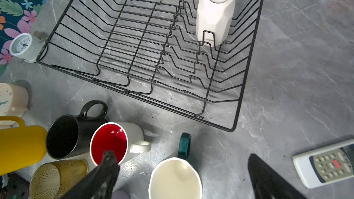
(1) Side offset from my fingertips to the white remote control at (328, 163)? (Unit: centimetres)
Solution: Right: 28.7 cm
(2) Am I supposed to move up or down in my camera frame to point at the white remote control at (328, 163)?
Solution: Down
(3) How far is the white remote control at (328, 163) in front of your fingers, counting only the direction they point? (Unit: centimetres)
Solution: Around 9.9 cm
